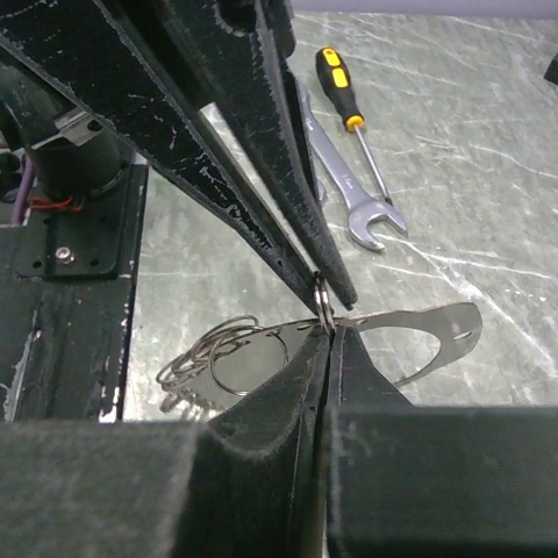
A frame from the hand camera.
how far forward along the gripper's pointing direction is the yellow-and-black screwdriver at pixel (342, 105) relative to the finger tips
~36.3 centimeters
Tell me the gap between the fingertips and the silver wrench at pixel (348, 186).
~31.4 centimeters
